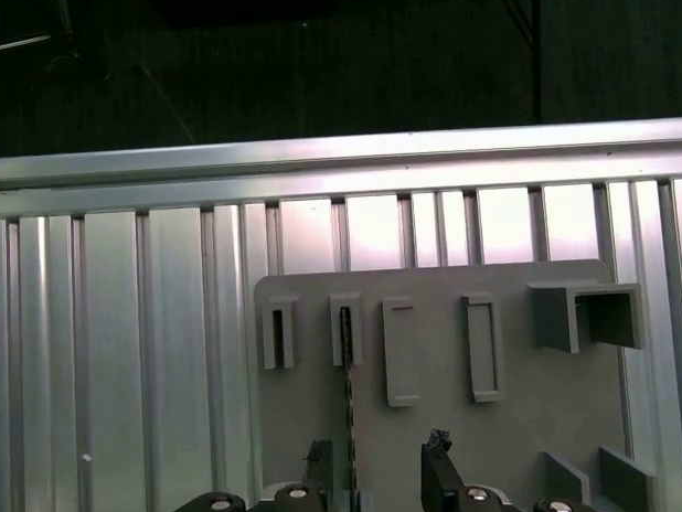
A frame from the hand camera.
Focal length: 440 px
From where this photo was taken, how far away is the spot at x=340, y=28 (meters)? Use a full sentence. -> Looking through the camera, the spot at x=340, y=28 is about 1.058 meters away.
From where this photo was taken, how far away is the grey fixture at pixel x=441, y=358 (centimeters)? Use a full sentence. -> The z-distance from the camera to the grey fixture at pixel x=441, y=358 is 25.0 centimeters.
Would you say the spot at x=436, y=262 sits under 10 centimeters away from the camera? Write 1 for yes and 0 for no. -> 0
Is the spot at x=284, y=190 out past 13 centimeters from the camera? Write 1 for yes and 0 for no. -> 1
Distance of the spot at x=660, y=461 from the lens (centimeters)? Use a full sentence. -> The spot at x=660, y=461 sits 25.6 centimeters from the camera.
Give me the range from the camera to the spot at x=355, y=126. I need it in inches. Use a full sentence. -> In this image, the depth of the spot at x=355, y=126 is roughly 40.6 inches.
